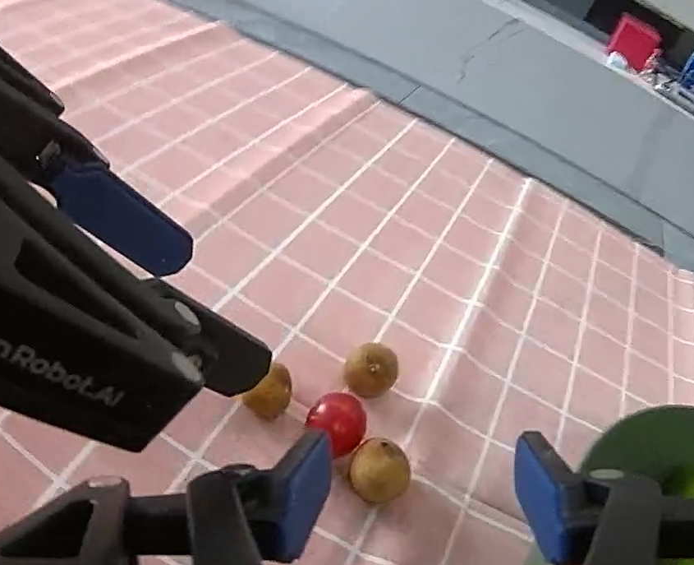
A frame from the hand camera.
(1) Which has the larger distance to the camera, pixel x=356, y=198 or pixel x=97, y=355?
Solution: Pixel x=356, y=198
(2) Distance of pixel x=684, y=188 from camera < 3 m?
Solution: Yes
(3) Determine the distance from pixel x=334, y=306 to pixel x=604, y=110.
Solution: 1.426 m
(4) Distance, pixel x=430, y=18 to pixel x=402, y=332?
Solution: 1.441 m
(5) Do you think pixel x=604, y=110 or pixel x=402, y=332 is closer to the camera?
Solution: Pixel x=402, y=332
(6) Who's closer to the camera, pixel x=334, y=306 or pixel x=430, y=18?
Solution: Pixel x=334, y=306
